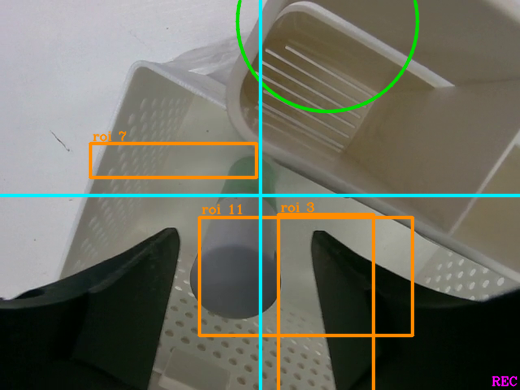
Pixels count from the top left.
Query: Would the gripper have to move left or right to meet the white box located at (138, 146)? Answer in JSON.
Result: {"estimate": "left"}
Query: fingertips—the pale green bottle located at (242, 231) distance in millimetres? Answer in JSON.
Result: {"estimate_mm": 51}
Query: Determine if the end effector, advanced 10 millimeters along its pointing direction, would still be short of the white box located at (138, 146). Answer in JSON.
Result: {"estimate": true}
